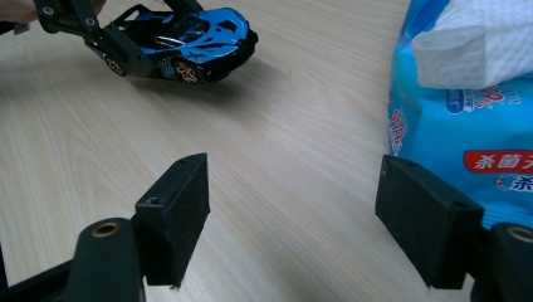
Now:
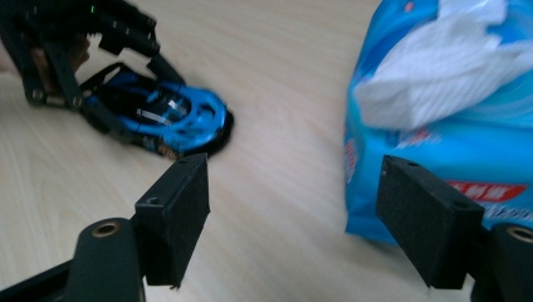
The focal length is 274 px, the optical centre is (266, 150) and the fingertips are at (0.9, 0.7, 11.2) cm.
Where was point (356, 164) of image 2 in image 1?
[405, 135]
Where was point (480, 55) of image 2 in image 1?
out of view
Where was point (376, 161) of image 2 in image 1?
[434, 129]
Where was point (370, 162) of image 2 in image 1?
[426, 131]
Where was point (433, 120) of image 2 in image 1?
[510, 76]
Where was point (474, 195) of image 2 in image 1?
out of view
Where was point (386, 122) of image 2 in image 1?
[451, 80]
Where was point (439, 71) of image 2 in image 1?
[522, 15]
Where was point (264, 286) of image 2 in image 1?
[301, 268]
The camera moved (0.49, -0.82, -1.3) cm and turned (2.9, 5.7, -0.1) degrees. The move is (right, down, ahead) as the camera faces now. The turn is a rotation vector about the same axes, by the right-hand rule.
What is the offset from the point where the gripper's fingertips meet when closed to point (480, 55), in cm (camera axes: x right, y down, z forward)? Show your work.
In image 1: out of view, so can't triangulate
Depth ≈ 12.7 cm
Right of the camera ≈ 10.1 cm
Down from the camera ≈ -4.4 cm
Offset = (right, down, depth) - fingertips = (10.1, -4.4, 12.7) - (0.9, 0.7, 11.2) = (9.2, -5.1, 1.5) cm
Between the fingers? no
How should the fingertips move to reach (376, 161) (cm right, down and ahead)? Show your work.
In image 1: (434, 129)
Lens distortion: small
Corrected for the turn = (434, 129) rotated by (-2.9, -5.7, 0.1) degrees = (398, 144)
Disparity in x = 398 - 376 = 22 px
Pixels from centre = 398 - 266 = 132 px
Depth = (focal length * move right - pixels from centre * move ahead) / disparity = (274 * 0.49 - 132 * (-1.3)) / 22 = (134.26 - (-171.6)) / 22 = 305.86 / 22 = 13.9 cm
Right of the camera = (x - centre x) * depth / focal length = (376 - 266) * 13.9 / 274 = 5.6 cm
Down from the camera = (y - centre y) * depth / focal length = (161 - 150) * 13.9 / 274 = 0.6 cm
Offset = (right, down, depth) - fingertips = (5.6, 0.6, 13.9) - (0.9, 0.7, 11.2) = (4.7, -0.1, 2.7) cm
Between the fingers? no
